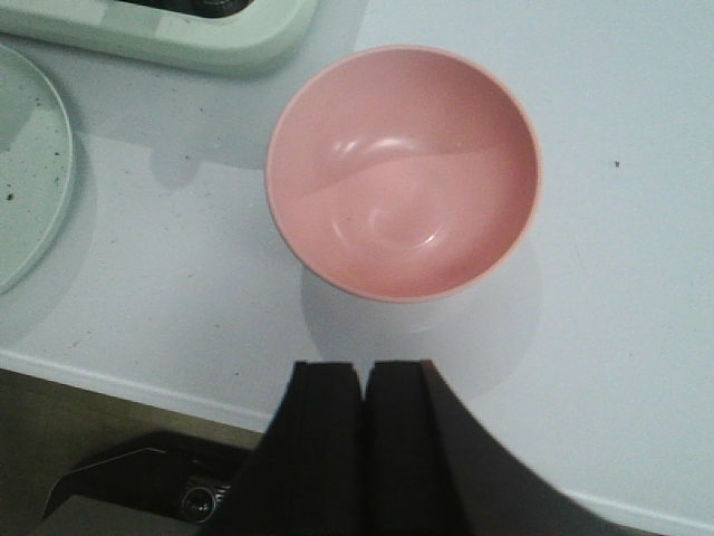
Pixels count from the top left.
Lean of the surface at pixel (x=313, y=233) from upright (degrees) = 32
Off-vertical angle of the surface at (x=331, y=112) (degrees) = 33
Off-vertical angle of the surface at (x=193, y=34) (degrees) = 85
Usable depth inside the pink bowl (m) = 0.047
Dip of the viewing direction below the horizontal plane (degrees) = 76
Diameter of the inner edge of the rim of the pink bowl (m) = 0.128
